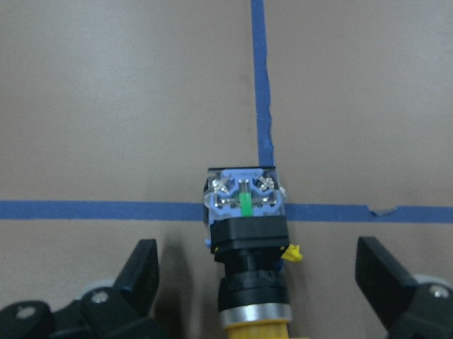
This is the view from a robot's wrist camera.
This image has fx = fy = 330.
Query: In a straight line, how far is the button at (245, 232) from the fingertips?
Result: 2.5 cm
